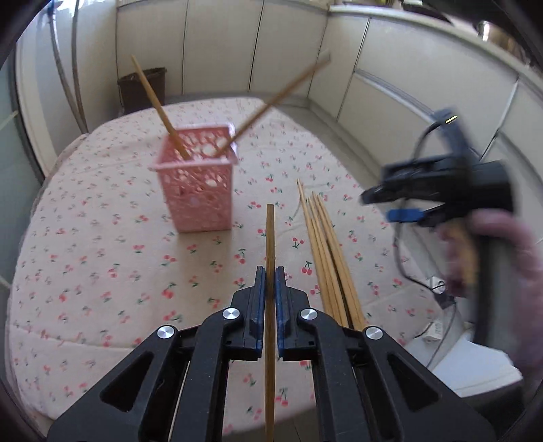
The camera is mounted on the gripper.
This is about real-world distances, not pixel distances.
(1) For the log: distance between the spot at [296, 389] and the spot at [186, 78]?
Solution: 133.4 centimetres.
(2) If you measured from the camera, how much farther would the spot at [128, 211] be than the spot at [301, 333]?
Solution: 16.4 centimetres.
(3) From the camera's point of view, is the spot at [251, 260] more than 10 centimetres away? Yes or no?
Solution: Yes.
